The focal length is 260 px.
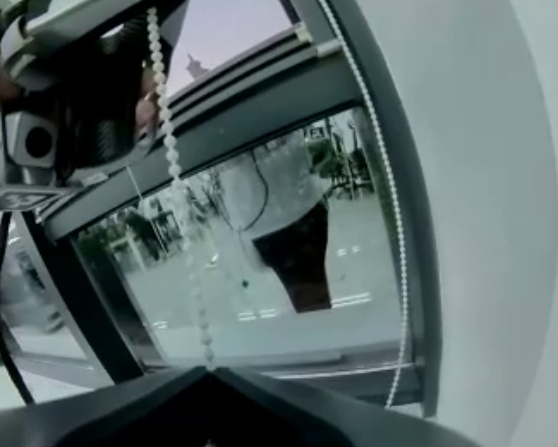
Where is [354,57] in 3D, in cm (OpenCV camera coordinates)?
(11.5, -23.2, 34.6)

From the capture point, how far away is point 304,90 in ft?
1.230

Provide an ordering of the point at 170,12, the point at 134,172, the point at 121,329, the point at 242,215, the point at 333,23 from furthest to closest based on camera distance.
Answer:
the point at 121,329 > the point at 242,215 > the point at 134,172 > the point at 333,23 > the point at 170,12

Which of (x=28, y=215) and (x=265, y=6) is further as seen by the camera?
(x=28, y=215)

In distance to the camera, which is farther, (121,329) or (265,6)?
(121,329)

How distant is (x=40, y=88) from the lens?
0.351ft

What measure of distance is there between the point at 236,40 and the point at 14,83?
0.364 metres

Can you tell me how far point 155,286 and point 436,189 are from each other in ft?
2.296

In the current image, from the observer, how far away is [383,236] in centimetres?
53.9

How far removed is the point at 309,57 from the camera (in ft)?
1.146

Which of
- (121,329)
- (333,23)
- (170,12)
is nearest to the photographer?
(170,12)

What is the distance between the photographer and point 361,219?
0.537m

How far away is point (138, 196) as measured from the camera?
48.1 cm

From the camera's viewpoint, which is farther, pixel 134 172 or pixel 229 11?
pixel 134 172

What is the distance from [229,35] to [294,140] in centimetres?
21.7

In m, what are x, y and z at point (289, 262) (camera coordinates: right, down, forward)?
(0.025, 0.087, 0.597)

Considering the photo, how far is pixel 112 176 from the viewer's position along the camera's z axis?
0.466 meters

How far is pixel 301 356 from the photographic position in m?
0.670

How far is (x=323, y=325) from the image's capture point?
0.643 metres

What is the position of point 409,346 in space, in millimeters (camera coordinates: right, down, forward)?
(315, 276, 566)

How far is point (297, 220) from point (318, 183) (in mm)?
90

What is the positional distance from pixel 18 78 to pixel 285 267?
1.864 ft

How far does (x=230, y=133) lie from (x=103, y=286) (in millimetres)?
661
